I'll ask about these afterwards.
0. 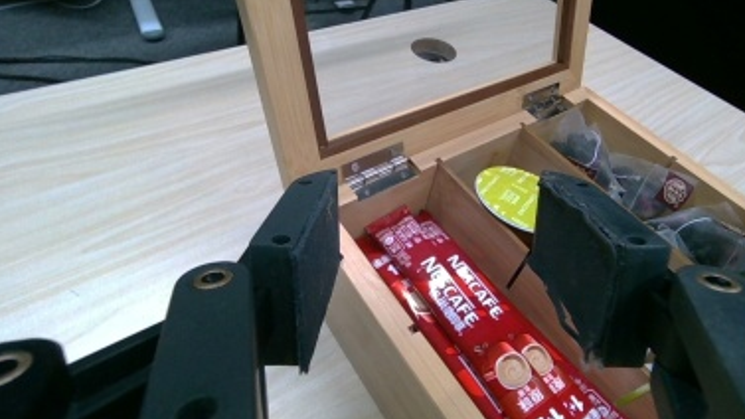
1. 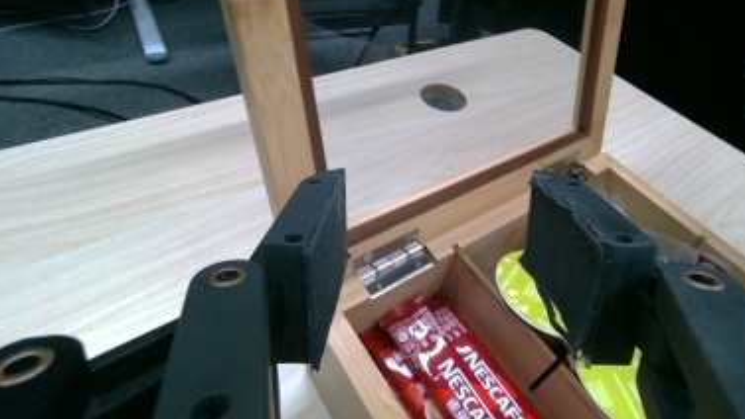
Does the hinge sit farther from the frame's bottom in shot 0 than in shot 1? Yes
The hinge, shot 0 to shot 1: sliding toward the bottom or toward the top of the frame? Toward the bottom
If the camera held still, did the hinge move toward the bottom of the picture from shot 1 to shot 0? No
